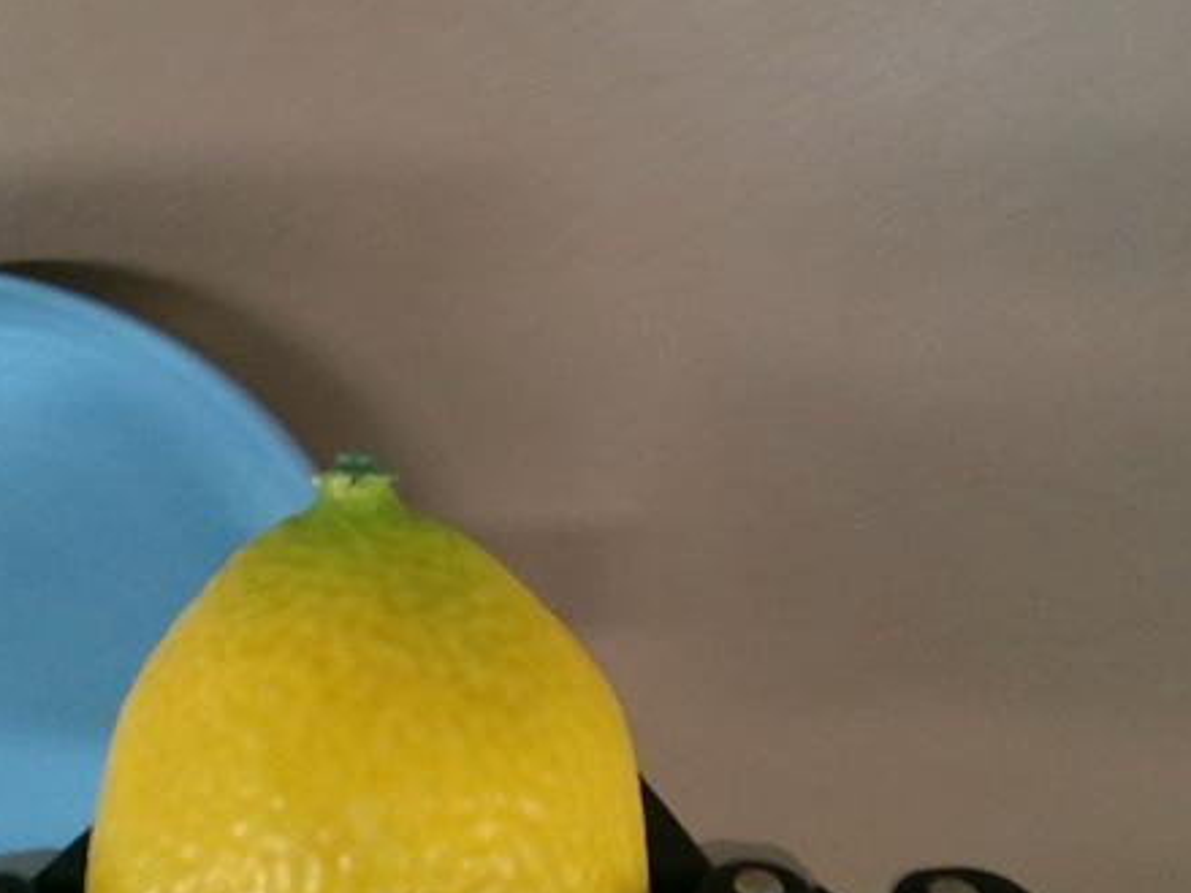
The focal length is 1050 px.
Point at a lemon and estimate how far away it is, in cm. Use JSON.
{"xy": [370, 821], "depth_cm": 9.2}
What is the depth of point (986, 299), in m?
0.243
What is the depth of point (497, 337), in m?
0.247
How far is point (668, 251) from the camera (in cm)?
24.1
